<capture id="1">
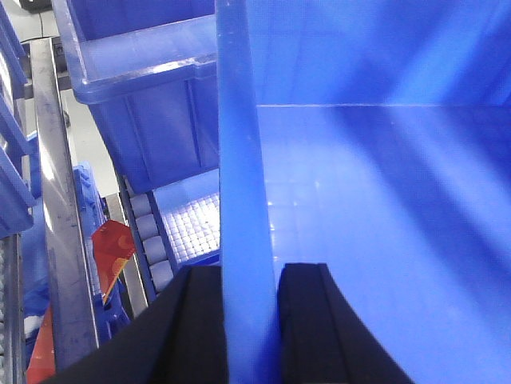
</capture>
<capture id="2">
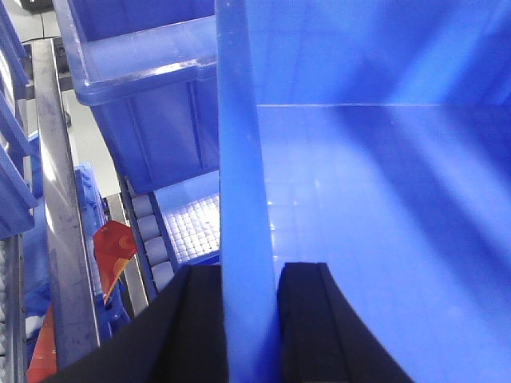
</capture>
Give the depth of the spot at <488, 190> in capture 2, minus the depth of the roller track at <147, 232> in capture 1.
-7.2 in
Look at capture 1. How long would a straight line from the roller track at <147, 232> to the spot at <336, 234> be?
11.8 in
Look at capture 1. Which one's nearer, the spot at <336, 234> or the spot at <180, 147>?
the spot at <336, 234>
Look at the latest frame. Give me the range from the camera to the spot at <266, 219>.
6.0 in
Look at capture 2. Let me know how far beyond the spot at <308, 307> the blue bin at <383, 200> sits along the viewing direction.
9.0 in
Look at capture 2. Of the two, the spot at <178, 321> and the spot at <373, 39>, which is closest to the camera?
the spot at <178, 321>
